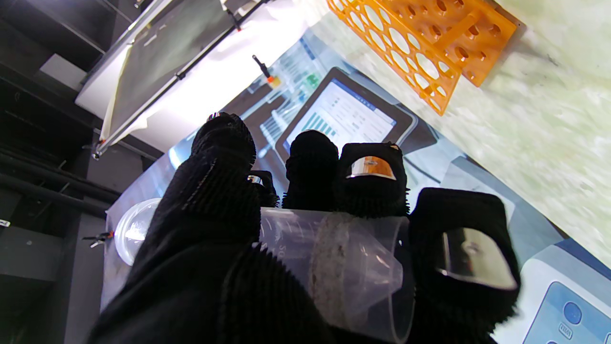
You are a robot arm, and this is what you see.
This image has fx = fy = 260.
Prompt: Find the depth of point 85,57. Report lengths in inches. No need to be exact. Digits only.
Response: 150

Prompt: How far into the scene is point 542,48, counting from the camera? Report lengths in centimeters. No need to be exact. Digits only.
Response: 18

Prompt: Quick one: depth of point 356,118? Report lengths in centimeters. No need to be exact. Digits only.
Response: 80

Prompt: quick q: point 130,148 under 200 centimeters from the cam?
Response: Nope.

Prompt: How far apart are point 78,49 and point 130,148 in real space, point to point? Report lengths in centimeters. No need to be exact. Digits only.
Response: 161

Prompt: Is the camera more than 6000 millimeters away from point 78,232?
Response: Nope.

